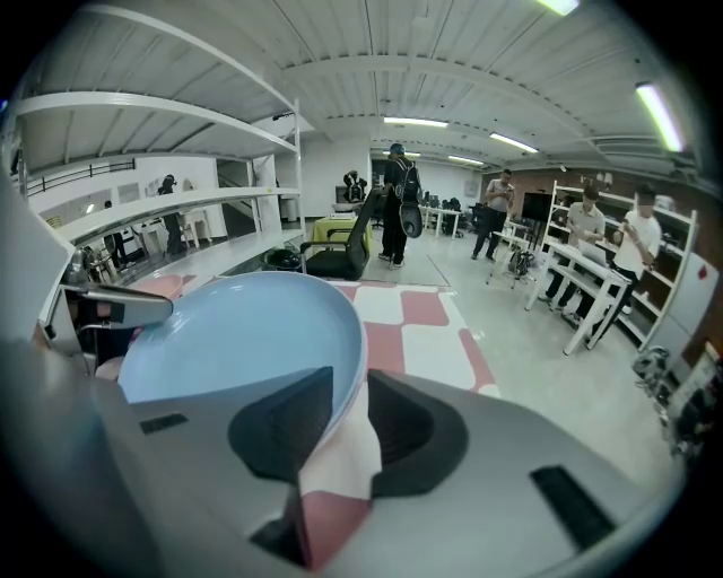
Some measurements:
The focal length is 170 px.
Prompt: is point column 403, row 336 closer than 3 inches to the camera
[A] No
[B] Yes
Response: A

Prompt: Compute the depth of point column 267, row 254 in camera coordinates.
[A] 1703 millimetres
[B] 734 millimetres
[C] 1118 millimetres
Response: A

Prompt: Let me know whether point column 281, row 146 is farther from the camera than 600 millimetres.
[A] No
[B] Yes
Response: B

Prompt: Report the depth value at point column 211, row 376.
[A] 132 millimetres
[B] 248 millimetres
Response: A

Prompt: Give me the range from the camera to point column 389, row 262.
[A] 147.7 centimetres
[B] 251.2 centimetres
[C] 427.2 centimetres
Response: B

